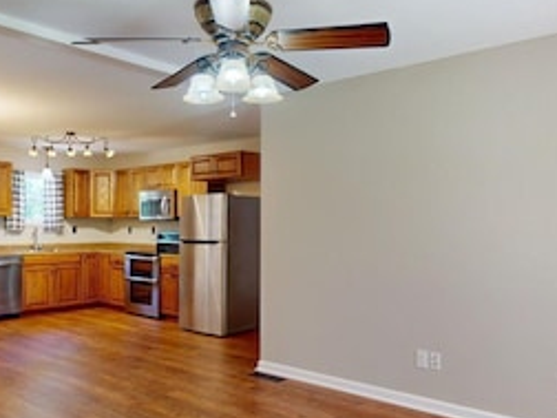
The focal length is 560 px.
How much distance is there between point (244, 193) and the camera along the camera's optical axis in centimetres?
712

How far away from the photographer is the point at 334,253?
14.5ft

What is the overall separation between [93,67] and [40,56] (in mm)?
374

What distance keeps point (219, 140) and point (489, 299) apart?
452 centimetres

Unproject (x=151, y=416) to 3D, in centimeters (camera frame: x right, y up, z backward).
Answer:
(-85, -138, -364)

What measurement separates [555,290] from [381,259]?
1175mm

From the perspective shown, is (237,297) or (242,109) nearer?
(242,109)

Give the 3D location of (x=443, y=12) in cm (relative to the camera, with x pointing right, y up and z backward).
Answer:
(87, 105, -308)

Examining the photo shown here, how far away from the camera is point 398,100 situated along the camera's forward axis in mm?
4073

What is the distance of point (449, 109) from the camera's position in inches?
151

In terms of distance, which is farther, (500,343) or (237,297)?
(237,297)

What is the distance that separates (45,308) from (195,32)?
228 inches

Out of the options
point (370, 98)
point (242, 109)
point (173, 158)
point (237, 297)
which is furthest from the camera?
point (173, 158)

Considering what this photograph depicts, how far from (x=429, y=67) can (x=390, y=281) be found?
1.53m

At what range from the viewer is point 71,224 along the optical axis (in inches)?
344

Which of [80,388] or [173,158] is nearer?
[80,388]

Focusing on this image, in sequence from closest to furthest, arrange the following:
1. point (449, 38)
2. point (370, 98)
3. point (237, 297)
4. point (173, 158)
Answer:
point (449, 38), point (370, 98), point (237, 297), point (173, 158)

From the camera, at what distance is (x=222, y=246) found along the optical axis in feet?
21.3

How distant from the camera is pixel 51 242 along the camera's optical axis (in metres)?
8.44

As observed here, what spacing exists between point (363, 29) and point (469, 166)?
1.86 meters

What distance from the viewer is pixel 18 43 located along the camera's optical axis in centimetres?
342

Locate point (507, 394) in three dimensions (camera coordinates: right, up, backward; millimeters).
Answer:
(1430, -1173, -3564)

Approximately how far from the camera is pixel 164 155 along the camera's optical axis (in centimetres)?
820
